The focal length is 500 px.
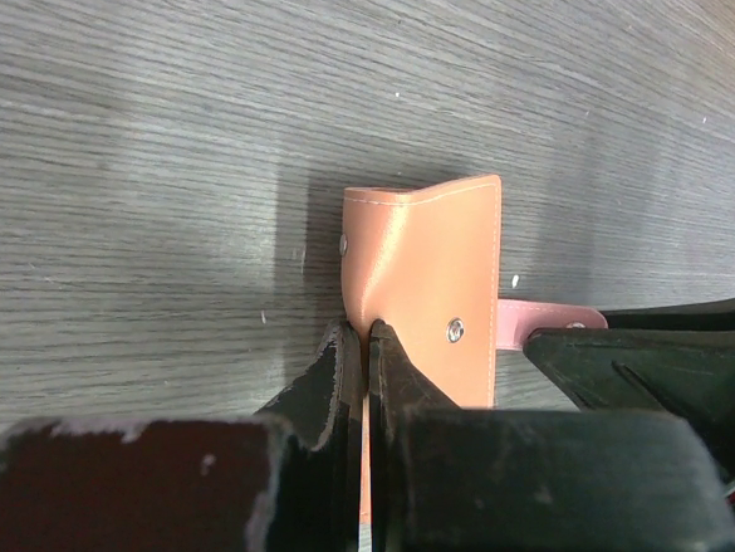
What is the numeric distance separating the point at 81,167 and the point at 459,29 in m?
0.131

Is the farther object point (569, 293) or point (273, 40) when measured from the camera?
point (569, 293)

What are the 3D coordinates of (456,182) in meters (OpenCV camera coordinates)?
(0.028, -0.029, 0.155)

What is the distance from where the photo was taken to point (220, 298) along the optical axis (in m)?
0.144

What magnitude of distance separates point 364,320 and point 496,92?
0.359 feet

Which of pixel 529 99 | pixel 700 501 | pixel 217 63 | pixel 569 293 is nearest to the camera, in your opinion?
pixel 700 501

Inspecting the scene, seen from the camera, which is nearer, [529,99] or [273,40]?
[273,40]

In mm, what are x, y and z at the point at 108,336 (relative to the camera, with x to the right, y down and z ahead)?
(-68, 16, 129)

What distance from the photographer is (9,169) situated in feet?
0.368

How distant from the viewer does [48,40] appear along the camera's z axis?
0.112 metres

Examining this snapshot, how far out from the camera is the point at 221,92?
0.134 m

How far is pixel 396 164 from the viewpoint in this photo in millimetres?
169

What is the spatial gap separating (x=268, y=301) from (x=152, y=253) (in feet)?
0.119

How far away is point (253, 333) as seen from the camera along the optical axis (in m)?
0.151

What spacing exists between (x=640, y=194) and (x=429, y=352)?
0.166m

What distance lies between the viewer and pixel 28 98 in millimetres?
112

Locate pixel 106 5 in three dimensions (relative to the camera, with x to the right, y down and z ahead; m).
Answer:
(-0.062, -0.064, 0.117)

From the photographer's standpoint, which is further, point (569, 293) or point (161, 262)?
point (569, 293)

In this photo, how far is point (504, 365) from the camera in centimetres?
21.8

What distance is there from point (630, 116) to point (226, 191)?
0.664 ft

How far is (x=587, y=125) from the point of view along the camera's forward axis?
22.1 cm

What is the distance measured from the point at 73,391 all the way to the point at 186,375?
0.028 meters

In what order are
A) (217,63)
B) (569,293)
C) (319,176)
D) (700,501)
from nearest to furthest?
1. (700,501)
2. (217,63)
3. (319,176)
4. (569,293)
